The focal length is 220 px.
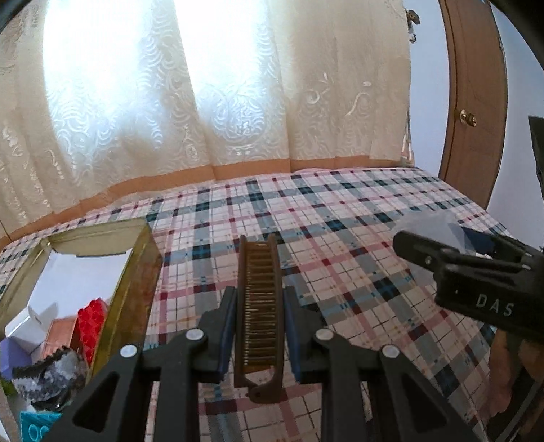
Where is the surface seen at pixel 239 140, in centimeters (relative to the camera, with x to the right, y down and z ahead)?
(-5.6, -14.2, 36.7)

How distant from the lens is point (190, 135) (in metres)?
0.335

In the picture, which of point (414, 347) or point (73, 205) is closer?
point (414, 347)

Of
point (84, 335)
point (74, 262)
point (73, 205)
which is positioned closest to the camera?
point (84, 335)

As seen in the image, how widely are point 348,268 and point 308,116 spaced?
0.294m

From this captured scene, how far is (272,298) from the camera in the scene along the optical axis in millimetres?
106

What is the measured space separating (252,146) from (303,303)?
0.294m

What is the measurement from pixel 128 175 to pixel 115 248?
0.199 meters

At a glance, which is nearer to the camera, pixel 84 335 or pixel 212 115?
pixel 84 335

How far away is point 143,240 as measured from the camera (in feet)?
0.577

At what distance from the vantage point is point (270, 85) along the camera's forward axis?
31.7 cm

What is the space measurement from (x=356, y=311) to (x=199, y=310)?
0.440 feet

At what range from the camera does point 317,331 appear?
7.5 centimetres

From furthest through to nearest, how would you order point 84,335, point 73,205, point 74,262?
point 73,205, point 74,262, point 84,335

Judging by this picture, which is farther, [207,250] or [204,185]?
[204,185]

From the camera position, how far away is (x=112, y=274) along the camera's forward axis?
0.629 feet

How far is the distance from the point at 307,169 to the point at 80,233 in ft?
1.341

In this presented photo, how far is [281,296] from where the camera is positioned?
10.7cm

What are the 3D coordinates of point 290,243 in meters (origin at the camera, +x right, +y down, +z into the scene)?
(0.021, 0.025, 0.247)

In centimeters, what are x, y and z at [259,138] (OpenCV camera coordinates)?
(-2.1, -14.8, 37.2)

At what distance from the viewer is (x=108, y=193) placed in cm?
34.1

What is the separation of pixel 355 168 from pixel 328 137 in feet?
0.323

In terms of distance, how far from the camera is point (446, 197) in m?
0.357
